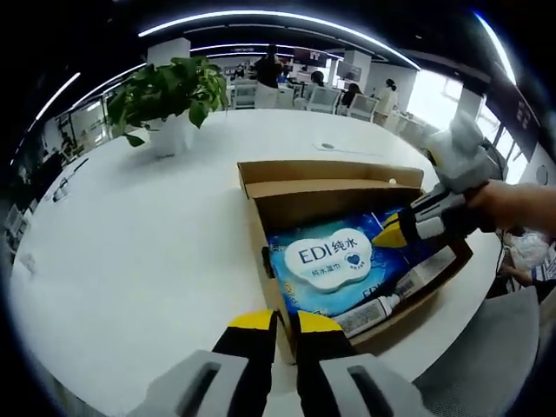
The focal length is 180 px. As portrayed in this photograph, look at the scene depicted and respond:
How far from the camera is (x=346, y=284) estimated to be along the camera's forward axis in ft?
0.600

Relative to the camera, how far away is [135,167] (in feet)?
1.256

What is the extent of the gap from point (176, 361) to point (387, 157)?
0.782 metres

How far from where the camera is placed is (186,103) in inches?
13.01

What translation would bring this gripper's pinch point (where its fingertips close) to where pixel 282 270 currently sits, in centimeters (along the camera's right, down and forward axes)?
(-0.2, -0.3, 6.9)

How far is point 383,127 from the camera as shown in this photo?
2.865 m

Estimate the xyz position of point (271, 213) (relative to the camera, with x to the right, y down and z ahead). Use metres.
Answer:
(-0.017, -0.015, 0.203)

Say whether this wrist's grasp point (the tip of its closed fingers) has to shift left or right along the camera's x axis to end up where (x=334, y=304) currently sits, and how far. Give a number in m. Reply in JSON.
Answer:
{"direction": "right", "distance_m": 0.052}

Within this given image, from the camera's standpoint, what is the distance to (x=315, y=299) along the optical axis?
0.175m

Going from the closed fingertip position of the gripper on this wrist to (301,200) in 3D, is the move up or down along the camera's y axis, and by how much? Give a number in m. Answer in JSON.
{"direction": "up", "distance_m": 0.080}

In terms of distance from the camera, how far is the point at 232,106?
248.9 cm

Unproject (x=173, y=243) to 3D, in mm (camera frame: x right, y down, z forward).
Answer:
(-170, 25, 237)

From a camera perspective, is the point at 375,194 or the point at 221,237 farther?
the point at 221,237

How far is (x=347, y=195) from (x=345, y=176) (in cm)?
17.7

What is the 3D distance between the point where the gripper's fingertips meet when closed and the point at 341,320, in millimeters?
81

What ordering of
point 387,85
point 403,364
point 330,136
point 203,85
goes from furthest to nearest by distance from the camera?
1. point 387,85
2. point 330,136
3. point 203,85
4. point 403,364

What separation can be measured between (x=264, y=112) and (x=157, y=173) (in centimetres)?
67.6

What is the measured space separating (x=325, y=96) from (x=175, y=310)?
282.9 centimetres

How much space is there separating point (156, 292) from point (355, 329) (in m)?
0.239

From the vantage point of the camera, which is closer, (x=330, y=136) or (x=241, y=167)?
(x=241, y=167)

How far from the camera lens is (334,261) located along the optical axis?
199mm

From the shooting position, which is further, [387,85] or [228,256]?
[387,85]

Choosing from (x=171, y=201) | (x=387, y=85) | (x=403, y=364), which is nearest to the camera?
(x=403, y=364)

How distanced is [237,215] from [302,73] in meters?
3.397

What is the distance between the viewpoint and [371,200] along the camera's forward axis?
0.238 m

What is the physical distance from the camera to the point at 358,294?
175 millimetres

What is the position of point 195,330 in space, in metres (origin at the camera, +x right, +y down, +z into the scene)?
(-0.102, 0.116, 0.162)
